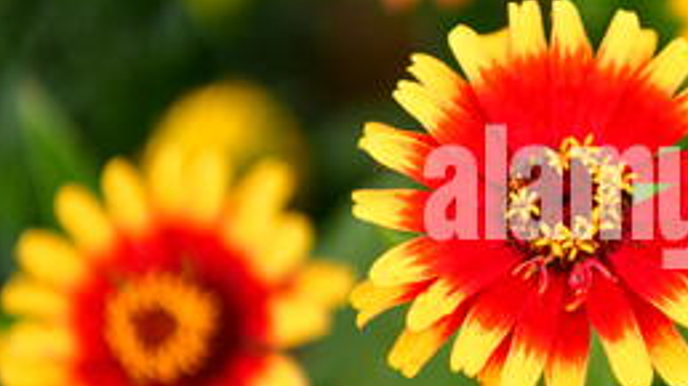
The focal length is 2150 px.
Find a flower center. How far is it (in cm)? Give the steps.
Pixel: (569, 200)
Edge pixels: (518, 243), (620, 161)
Size in pixels = √((620 − 518)² + (243 − 161)²) = 131 px
Real size ≈ 1.7 cm
Distance from the camera = focal length × real size ÷ size in pixels = 2150 × 1.7 ÷ 131 = 27.9 cm
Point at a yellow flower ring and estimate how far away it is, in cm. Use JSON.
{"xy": [545, 235], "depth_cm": 27.2}
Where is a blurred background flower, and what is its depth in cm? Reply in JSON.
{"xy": [166, 326], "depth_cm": 33.1}
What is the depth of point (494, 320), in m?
0.27
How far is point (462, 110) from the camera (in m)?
0.27
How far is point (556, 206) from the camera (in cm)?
27.3
